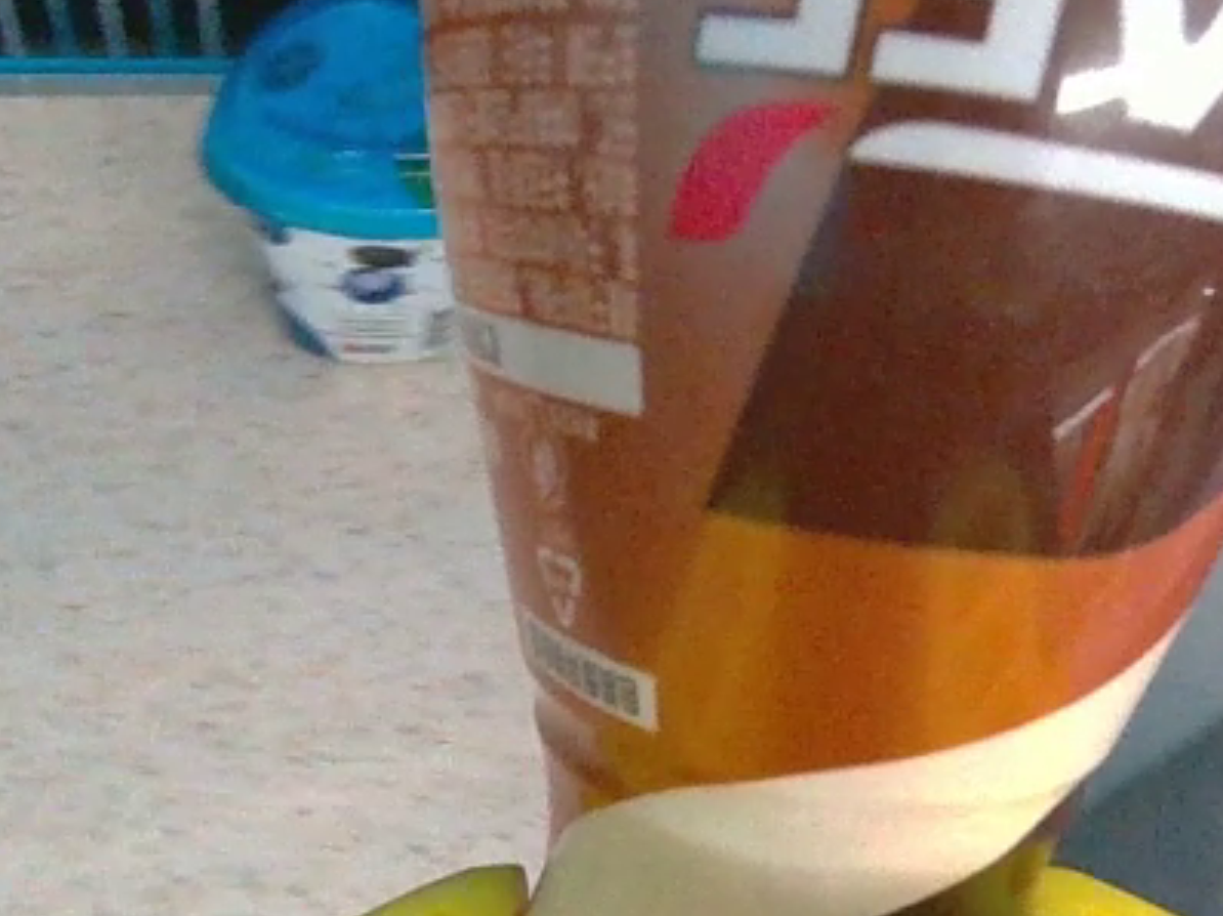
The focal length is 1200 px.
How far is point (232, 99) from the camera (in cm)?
35.2
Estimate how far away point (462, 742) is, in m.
0.383
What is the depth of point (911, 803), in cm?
6.1
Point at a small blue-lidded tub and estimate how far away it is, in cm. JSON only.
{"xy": [314, 142], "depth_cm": 35.4}
